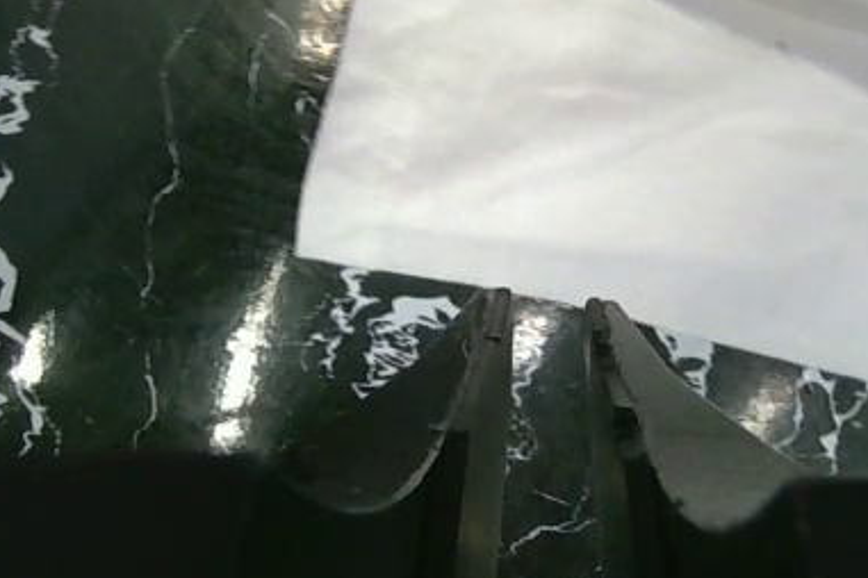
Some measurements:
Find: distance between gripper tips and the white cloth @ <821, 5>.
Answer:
11.0 centimeters
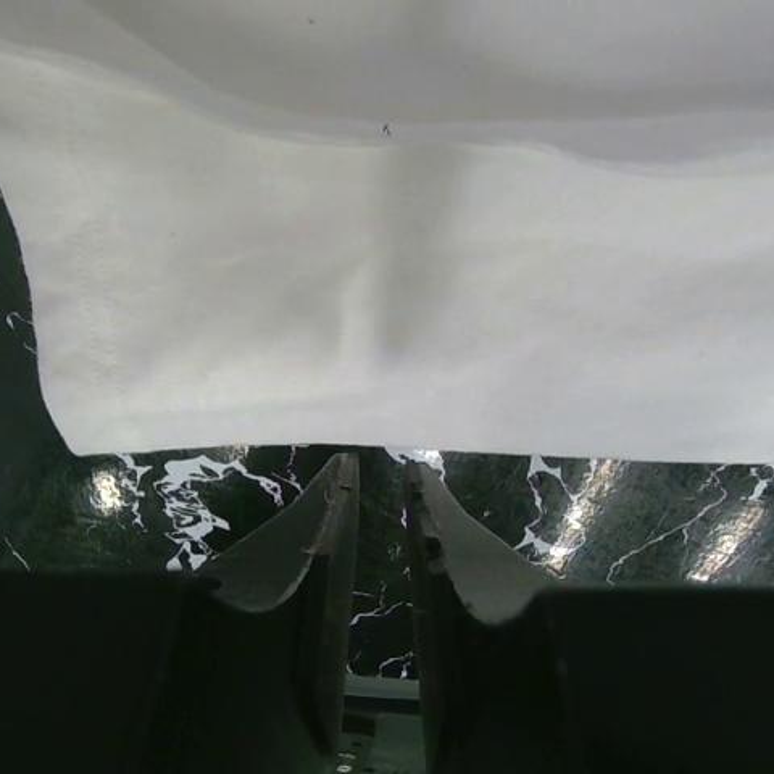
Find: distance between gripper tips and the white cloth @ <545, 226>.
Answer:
7.1 centimeters
